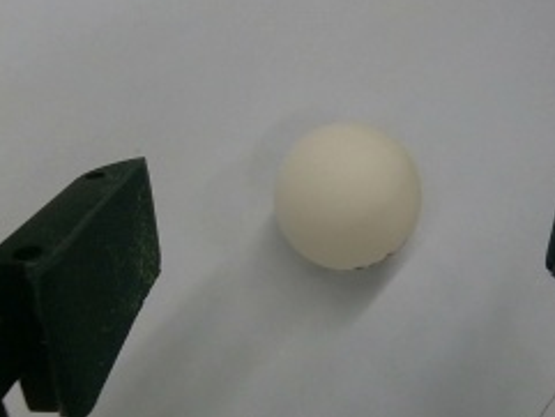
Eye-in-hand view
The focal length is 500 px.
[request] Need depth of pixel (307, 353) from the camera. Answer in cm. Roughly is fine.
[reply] About 14 centimetres.
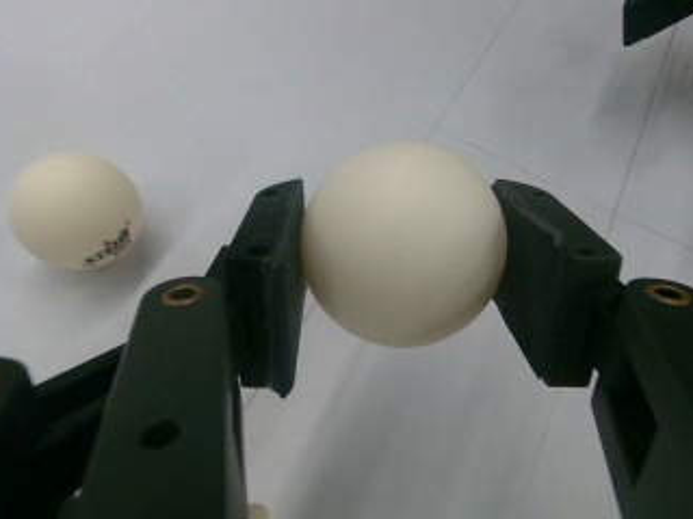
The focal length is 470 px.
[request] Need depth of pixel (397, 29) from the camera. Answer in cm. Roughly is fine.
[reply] About 27 centimetres.
